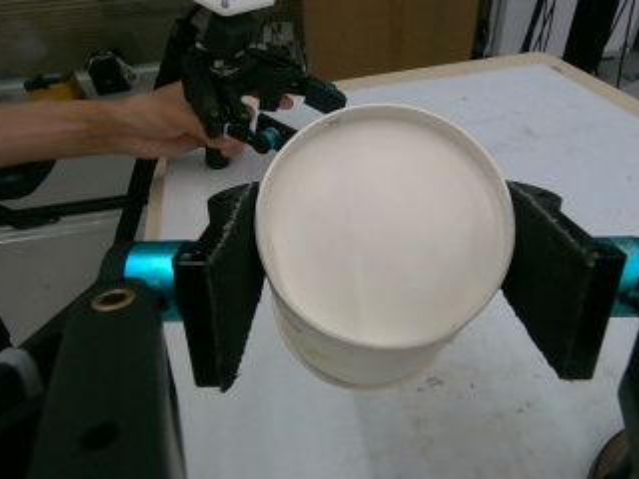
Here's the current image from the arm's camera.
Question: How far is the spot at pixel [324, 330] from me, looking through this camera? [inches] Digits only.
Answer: 3.4

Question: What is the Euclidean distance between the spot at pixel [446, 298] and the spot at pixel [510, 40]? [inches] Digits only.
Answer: 90.2

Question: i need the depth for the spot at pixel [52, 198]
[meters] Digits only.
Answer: 1.666

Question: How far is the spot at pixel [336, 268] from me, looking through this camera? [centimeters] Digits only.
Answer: 9.3

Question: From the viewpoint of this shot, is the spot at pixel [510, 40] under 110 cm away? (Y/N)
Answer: N.

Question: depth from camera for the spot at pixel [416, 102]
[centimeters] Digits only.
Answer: 52.1

